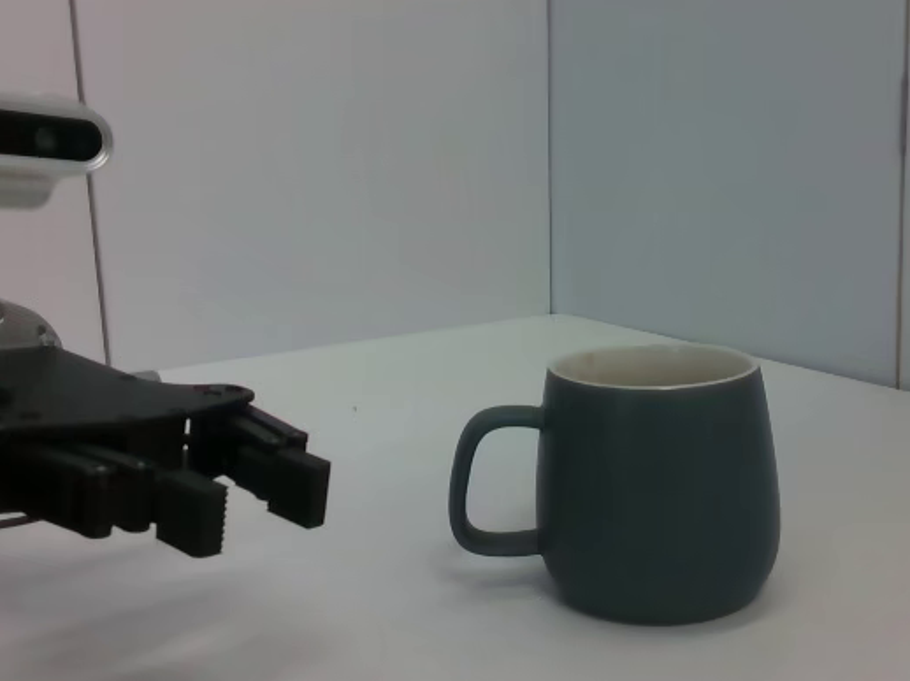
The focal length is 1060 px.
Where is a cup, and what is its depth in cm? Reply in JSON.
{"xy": [654, 532], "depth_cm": 38.4}
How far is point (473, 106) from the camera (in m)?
0.931
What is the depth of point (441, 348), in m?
0.887
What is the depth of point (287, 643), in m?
0.378
